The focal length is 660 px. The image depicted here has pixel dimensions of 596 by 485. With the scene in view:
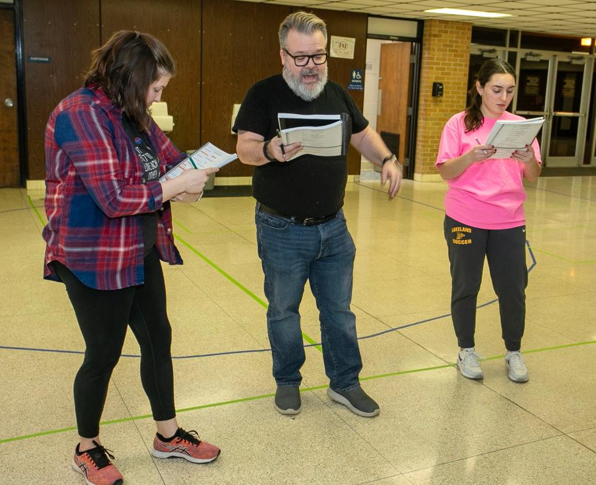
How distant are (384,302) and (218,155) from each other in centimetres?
254

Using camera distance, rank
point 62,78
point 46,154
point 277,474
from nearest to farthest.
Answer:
point 46,154, point 277,474, point 62,78

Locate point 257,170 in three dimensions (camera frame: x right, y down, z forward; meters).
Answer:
(-0.17, -0.31, 2.80)

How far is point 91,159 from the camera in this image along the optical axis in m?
1.99

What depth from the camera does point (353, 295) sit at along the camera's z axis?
4.63 metres

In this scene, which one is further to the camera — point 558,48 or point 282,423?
point 558,48

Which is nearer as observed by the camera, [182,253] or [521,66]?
[182,253]

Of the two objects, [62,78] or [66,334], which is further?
[62,78]

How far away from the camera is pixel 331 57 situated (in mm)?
10109

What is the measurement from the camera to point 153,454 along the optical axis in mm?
2527

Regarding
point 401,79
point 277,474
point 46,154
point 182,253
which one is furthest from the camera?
point 401,79

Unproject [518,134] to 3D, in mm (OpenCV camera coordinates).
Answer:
(972, -476, 2896)

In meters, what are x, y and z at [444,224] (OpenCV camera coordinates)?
(0.76, -0.09, 3.38)

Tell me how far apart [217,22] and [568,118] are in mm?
7750

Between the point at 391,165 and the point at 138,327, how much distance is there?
1.22 metres

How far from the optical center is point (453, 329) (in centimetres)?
405

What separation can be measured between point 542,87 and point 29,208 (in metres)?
9.84

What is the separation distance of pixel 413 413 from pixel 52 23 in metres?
7.46

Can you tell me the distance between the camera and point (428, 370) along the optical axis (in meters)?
3.40

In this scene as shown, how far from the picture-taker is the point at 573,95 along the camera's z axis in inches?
522

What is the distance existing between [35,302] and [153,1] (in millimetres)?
5877

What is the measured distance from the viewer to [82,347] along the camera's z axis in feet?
11.6

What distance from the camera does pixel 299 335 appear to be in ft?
9.43
